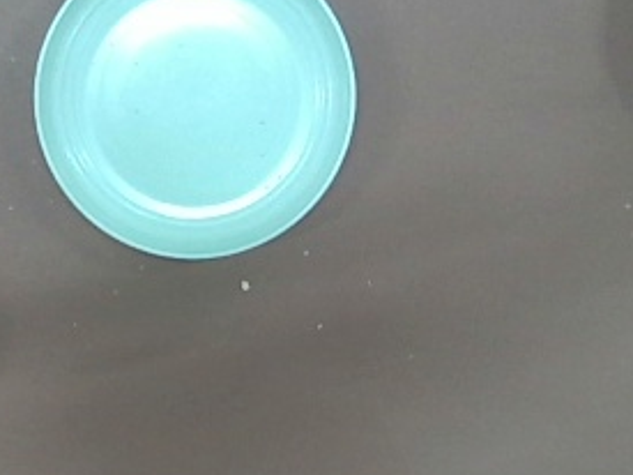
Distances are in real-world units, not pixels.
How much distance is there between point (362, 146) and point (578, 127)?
142 mm

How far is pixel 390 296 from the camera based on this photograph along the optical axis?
61.4 centimetres

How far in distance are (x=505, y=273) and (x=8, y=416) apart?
1.145 feet

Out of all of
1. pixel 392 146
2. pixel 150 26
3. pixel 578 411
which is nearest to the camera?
pixel 150 26

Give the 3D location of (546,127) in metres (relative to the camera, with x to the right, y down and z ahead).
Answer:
(0.146, -0.071, 0.610)

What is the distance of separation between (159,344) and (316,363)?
0.350 feet

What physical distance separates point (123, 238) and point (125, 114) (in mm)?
79

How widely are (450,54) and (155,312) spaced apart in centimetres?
25.4

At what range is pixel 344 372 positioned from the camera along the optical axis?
61.9cm

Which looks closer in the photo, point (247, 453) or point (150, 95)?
point (150, 95)

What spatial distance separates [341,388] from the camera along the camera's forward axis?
0.621 meters

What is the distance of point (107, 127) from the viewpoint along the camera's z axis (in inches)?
21.72

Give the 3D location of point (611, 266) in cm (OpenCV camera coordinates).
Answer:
(19.3, 1.9, 63.7)

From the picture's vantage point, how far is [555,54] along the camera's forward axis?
60.2 cm

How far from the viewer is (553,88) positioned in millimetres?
606

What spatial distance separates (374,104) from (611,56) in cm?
15.5

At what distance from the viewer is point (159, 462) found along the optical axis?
61.0cm

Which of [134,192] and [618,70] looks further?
[618,70]

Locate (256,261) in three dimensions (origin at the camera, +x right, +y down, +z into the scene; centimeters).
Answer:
(-4.1, 1.6, 59.4)

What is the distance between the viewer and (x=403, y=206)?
23.79 inches

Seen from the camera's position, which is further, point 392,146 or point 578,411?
point 578,411

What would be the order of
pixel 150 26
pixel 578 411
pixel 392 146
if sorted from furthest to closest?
pixel 578 411, pixel 392 146, pixel 150 26

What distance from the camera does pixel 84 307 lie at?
58.0cm
